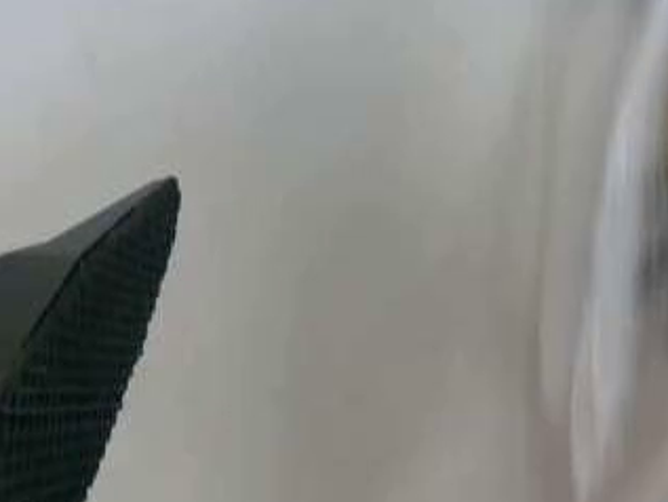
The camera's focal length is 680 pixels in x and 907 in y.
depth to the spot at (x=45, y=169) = 478 millimeters.
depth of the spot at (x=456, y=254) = 496 millimeters.
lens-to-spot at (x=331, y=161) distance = 477 millimeters.
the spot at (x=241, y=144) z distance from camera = 473 millimeters.
